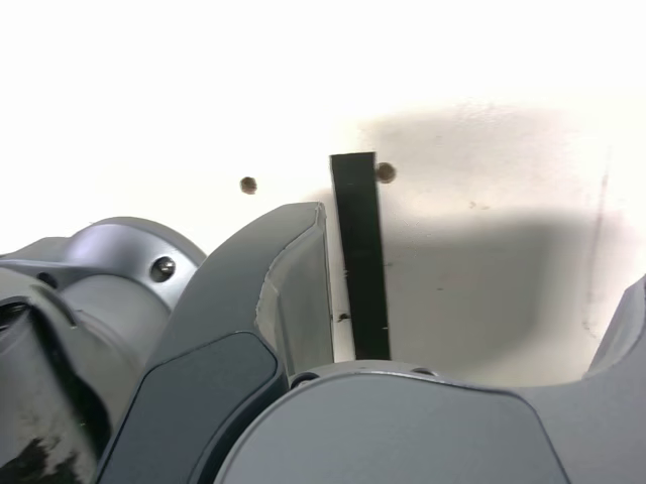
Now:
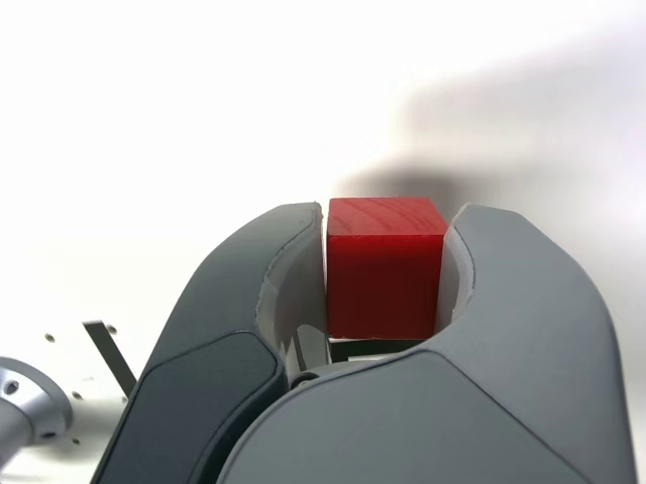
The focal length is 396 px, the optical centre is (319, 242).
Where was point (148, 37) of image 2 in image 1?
out of view
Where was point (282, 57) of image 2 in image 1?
out of view
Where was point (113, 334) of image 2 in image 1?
[385, 184]
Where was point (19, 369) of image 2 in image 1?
[172, 239]
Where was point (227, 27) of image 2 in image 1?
out of view
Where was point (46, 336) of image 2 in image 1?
[245, 181]
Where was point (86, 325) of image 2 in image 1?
[337, 161]
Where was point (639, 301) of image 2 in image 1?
out of view
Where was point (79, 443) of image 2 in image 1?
hidden
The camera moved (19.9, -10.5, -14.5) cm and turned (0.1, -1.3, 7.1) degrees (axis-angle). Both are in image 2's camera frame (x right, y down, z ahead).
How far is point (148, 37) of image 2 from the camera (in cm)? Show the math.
Match in image 1: out of view, so can't triangulate
Depth by eye ≈ 21.5 cm
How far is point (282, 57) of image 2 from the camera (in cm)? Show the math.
Match in image 1: out of view, so can't triangulate
Depth by eye ≈ 20.9 cm
